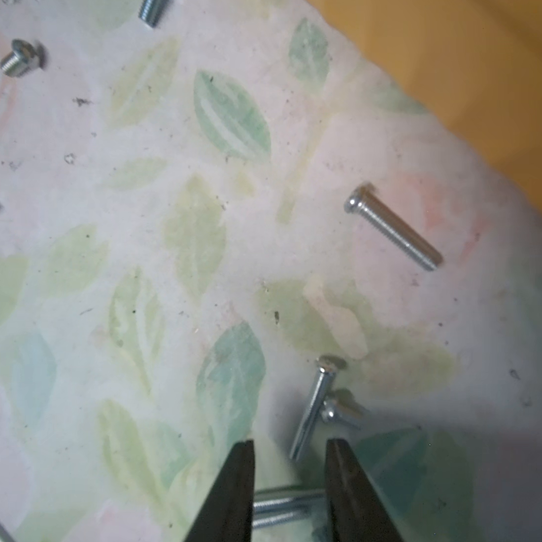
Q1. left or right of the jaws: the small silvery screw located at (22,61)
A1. left

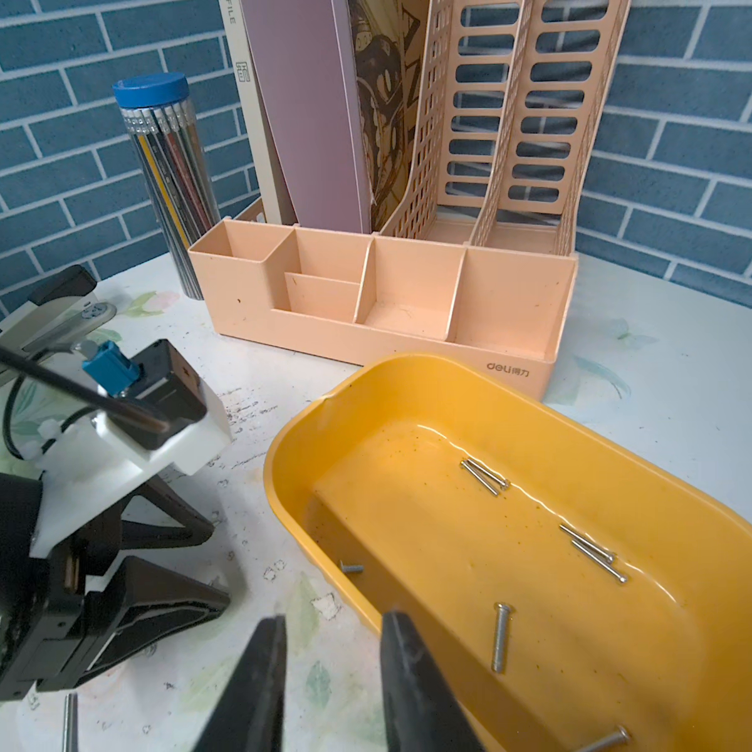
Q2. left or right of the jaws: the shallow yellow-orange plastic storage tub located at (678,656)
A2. right

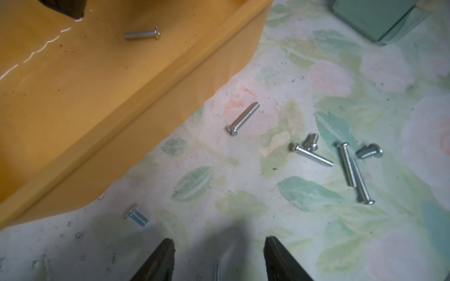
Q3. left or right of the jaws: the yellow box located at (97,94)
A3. left

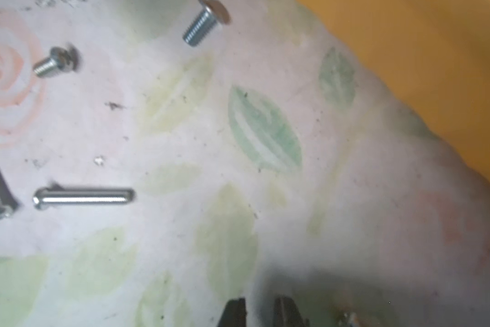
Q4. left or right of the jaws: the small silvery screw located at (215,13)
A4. left

